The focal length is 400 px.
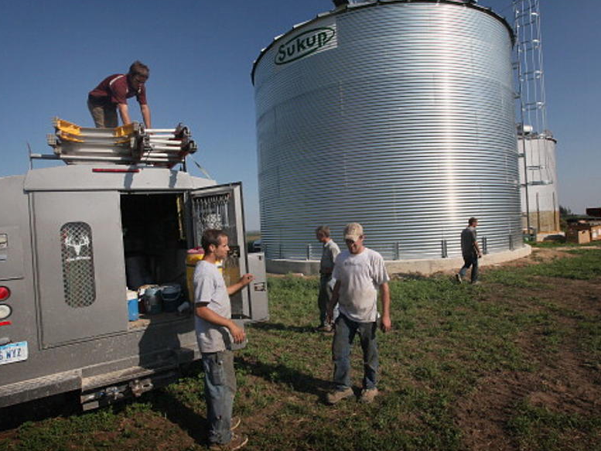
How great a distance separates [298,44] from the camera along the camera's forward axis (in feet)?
51.6

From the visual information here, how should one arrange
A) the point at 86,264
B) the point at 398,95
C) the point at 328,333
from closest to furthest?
the point at 86,264 < the point at 328,333 < the point at 398,95

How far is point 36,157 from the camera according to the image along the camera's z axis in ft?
14.4

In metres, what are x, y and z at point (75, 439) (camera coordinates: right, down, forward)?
(-2.18, 2.08, 3.83)

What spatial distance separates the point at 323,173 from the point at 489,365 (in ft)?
34.8

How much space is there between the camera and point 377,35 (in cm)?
1442

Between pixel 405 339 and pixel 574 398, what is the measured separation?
2526 mm

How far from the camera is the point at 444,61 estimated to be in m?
14.6

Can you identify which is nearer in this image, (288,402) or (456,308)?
(288,402)

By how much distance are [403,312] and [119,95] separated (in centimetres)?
653

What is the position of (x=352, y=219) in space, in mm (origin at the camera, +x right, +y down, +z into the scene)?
(1902, -224, 14551)

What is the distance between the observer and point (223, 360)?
3.62 metres

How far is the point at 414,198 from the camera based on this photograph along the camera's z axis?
14.1m

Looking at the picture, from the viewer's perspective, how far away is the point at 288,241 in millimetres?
16385

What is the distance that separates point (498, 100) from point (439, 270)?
24.9 feet

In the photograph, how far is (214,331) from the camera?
358cm

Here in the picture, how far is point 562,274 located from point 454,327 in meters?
7.38

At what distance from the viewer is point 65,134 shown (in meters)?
4.44

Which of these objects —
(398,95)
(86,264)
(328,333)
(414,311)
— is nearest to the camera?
(86,264)

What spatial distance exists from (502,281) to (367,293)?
8556 millimetres

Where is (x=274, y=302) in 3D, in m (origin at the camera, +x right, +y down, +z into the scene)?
(-0.65, 1.89, 9.79)

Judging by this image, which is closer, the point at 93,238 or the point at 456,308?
the point at 93,238

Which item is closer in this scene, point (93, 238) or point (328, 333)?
point (93, 238)
